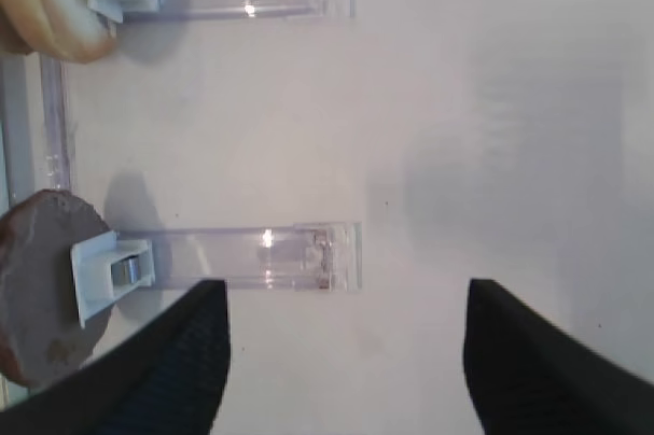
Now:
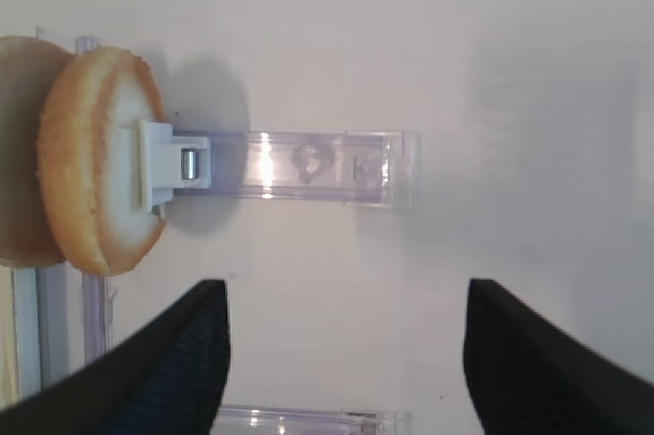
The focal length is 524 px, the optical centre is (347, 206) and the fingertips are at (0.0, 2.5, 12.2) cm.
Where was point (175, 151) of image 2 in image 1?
out of view
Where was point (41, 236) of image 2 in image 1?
out of view
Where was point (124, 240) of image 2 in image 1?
[70, 23]
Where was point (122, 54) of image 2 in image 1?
out of view
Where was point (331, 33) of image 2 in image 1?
out of view
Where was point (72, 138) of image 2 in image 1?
out of view
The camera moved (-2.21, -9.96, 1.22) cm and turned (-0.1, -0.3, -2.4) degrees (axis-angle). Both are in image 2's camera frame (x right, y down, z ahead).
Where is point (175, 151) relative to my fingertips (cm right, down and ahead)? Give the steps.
Match in image 1: out of view, so can't triangulate
Estimated depth ≈ 23.4 cm
Right of the camera = (x - centre x) × depth / focal length = (175 - 347) × 23.4 / 524 = -7.7 cm
Down from the camera = (y - centre y) × depth / focal length = (151 - 206) × 23.4 / 524 = -2.5 cm
Offset = (right, down, depth) - fingertips = (-7.7, -2.5, 23.4) - (0.0, 2.5, 12.2) = (-7.7, -5.0, 11.2) cm
Between the fingers? no
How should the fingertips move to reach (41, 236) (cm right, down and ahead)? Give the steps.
Match in image 1: out of view, so can't triangulate
Estimated depth ≈ 21.0 cm
Right of the camera ≈ -12.1 cm
Down from the camera ≈ 1.2 cm
Offset = (right, down, depth) - fingertips = (-12.1, 1.2, 21.0) - (0.0, 2.5, 12.2) = (-12.1, -1.3, 8.8) cm
Between the fingers? no
